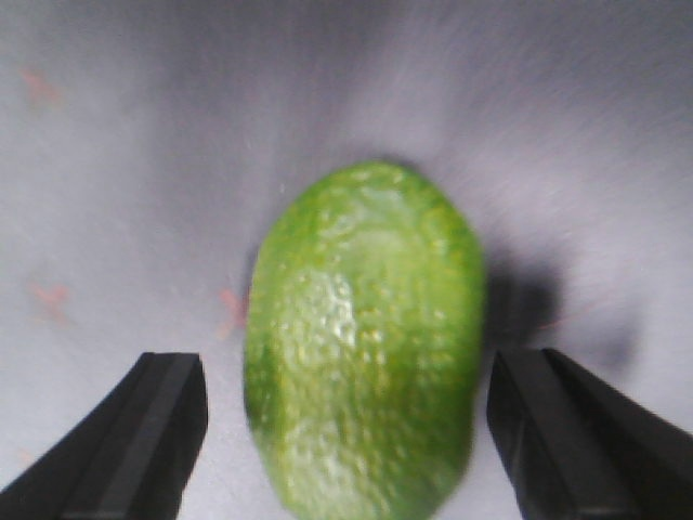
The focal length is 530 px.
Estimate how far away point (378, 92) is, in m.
0.135
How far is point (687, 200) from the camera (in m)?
0.130
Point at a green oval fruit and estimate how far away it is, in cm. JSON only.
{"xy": [366, 313], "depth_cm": 9.9}
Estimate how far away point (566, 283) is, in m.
0.135
